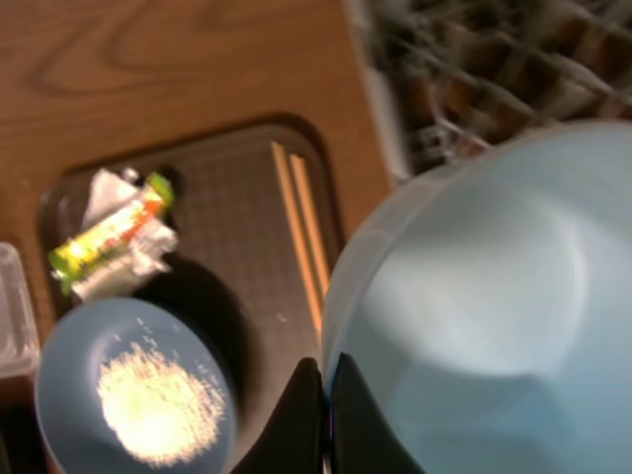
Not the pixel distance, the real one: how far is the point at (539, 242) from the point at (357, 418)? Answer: 8.8 centimeters
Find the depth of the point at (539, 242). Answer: 12.8 centimeters
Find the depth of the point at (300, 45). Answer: 36.6 centimeters
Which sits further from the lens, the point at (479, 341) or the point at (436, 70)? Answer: the point at (436, 70)
